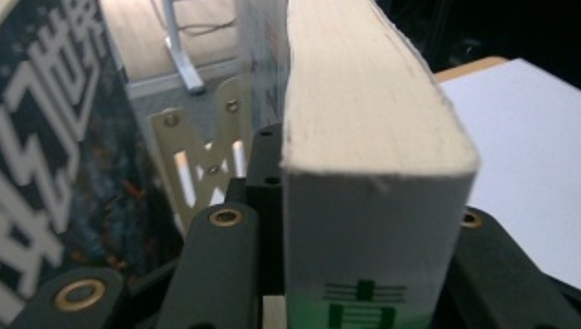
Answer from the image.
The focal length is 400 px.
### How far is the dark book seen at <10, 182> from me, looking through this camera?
10.4cm.

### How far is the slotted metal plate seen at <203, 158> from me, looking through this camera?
29.2cm.

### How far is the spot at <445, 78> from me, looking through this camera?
59.7cm.

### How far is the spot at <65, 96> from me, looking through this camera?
14.9cm.

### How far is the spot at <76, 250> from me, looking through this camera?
13.5cm.

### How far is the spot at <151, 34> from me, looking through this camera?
208.5cm.

